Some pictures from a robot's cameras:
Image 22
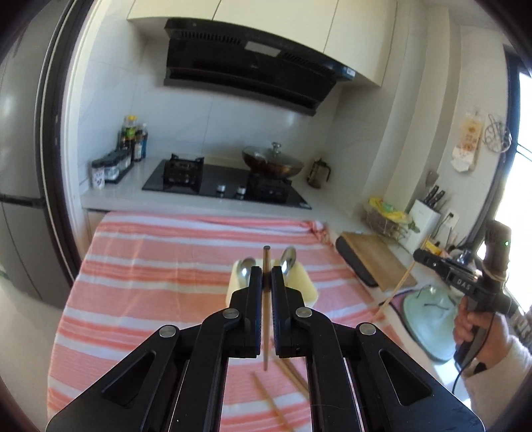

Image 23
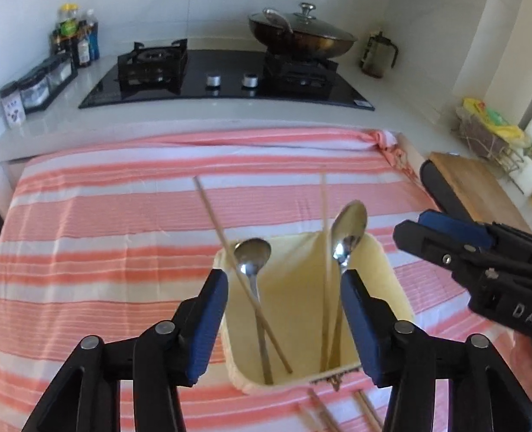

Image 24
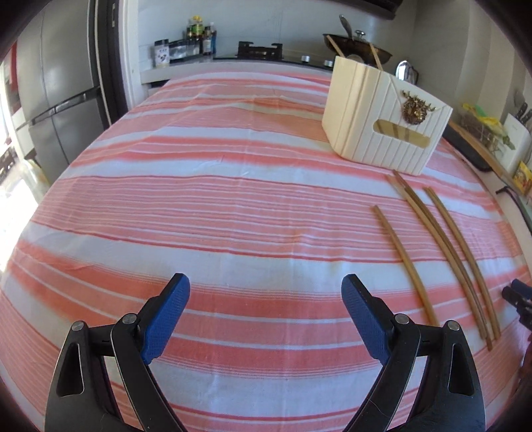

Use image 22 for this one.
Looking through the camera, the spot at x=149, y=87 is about 85.6 cm away.
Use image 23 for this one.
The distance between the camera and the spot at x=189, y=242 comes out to 36.6 cm.
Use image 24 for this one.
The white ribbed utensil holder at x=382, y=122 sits 19.4 cm from the camera.
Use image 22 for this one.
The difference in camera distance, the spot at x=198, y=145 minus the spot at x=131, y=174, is 33.5 cm.
